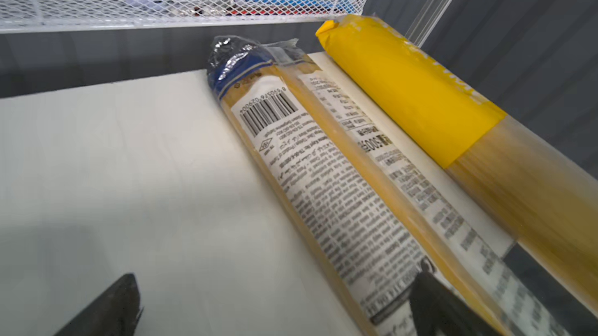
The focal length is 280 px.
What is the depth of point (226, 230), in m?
0.14
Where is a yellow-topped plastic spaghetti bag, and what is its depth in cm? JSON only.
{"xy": [414, 97], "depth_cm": 20.6}
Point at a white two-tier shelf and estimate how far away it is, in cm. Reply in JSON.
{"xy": [51, 161], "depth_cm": 13.5}
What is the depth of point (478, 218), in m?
0.18
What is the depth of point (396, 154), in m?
0.17
